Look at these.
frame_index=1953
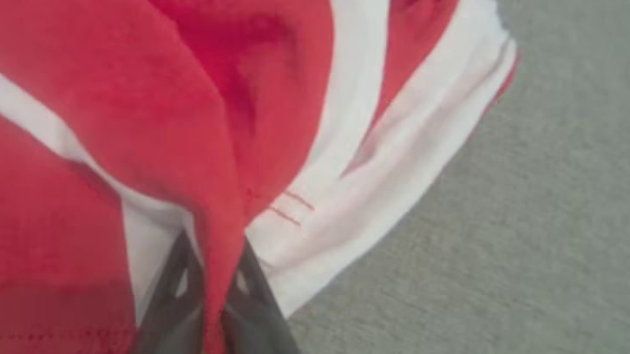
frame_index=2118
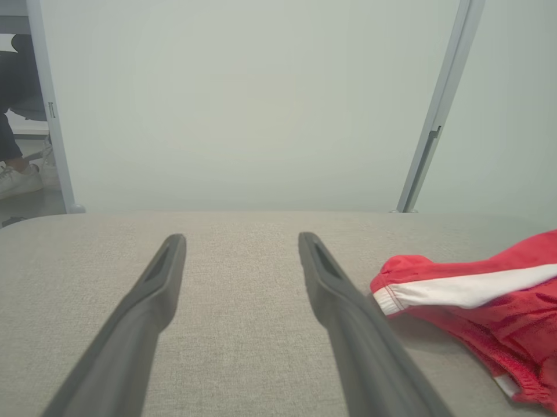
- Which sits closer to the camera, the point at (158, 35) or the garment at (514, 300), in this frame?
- The garment at (514, 300), by the look of it.
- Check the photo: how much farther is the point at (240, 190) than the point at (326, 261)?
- The point at (240, 190) is 72.6 centimeters farther back.
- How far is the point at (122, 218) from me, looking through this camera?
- That's 42.6 centimeters.
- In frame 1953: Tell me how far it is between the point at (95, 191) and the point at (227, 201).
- Roughly 3.8 centimeters.
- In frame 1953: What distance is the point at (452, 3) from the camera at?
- Maybe 12.2 centimeters.
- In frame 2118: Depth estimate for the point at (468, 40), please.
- It's roughly 79.0 centimeters from the lens.
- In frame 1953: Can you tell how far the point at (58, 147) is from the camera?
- It's about 9.8 centimeters away.
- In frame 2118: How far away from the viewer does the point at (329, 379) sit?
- I'd estimate 22.6 centimeters.
